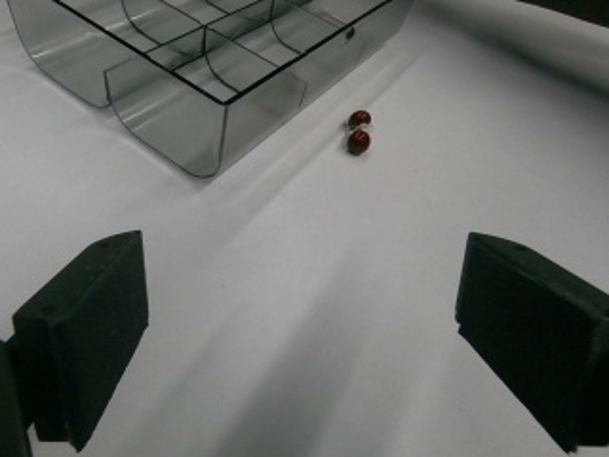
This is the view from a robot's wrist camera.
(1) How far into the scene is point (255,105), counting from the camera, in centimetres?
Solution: It's 15.6 cm away.
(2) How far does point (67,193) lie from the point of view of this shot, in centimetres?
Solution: That's 15.3 cm.
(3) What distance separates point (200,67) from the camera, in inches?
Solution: 8.5 in from the camera.
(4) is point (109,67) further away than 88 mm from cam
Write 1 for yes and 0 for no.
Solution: 1
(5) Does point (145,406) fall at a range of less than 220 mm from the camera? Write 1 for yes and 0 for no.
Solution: 1
